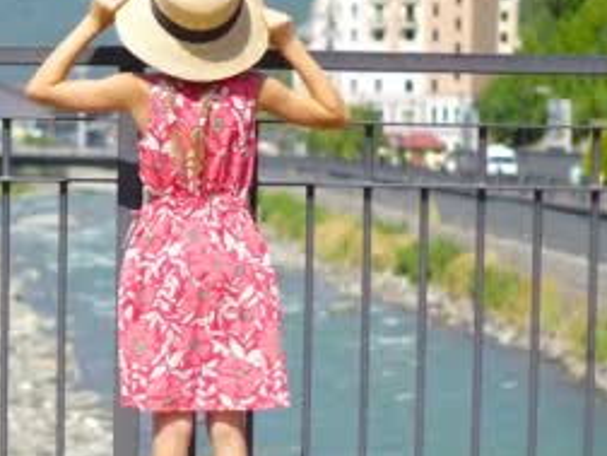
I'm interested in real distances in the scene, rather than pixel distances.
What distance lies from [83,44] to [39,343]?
22876 mm

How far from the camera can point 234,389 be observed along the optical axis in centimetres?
429

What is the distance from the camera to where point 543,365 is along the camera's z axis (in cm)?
2477

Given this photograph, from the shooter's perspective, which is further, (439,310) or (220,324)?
(439,310)

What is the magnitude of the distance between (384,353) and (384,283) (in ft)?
38.9

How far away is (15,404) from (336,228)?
27789mm

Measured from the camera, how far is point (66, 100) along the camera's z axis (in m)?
4.29

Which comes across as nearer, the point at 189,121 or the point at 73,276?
the point at 189,121

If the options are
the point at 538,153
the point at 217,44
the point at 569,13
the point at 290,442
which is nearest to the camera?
the point at 217,44

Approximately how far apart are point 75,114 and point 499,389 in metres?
17.4

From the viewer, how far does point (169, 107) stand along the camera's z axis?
14.0 feet

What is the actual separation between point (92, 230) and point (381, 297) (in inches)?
1177

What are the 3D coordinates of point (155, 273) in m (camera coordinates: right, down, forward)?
(-0.35, 0.11, 4.26)

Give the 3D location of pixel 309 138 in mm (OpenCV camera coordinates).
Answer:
(36, -549, 11224)

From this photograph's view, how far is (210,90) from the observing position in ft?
14.1

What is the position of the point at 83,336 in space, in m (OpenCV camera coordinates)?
(-3.48, 1.71, 28.51)

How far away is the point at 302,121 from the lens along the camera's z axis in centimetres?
437

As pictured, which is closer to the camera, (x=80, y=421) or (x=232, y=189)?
(x=232, y=189)

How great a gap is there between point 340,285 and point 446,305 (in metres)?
7.14

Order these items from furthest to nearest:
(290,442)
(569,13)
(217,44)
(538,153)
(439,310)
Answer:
(569,13) → (538,153) → (439,310) → (290,442) → (217,44)

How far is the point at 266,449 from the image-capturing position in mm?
17849

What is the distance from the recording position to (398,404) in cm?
2070

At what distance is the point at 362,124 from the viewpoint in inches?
197
